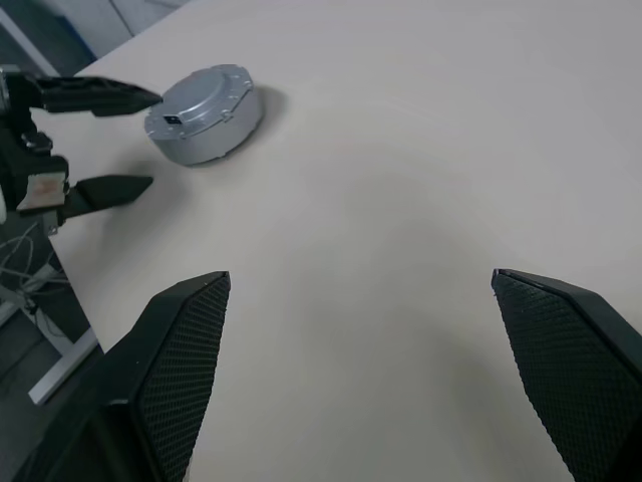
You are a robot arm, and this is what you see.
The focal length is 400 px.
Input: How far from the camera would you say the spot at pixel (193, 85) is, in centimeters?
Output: 28.4 centimeters from the camera.
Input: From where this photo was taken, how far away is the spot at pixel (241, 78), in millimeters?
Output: Estimated at 282 millimeters.
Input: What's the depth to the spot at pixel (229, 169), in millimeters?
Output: That's 285 millimeters.
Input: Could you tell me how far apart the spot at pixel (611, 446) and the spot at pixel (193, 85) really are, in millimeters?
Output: About 297 millimeters.
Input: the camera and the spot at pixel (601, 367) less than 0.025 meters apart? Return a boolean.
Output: False
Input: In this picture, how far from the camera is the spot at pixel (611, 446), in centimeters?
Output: It's about 6.0 centimeters away.
